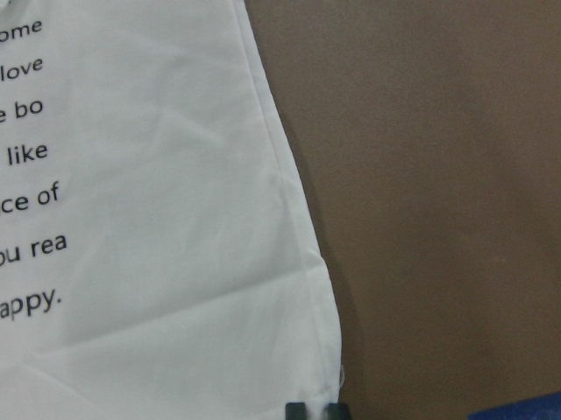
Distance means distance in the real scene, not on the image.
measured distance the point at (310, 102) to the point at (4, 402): 18.1 centimetres
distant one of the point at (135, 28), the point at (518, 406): the point at (135, 28)
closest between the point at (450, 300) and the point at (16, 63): the point at (450, 300)
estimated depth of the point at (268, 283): 16.5 centimetres
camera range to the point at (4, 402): 16.6 centimetres
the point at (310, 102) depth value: 18.1 centimetres
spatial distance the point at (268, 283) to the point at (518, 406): 10.3 centimetres
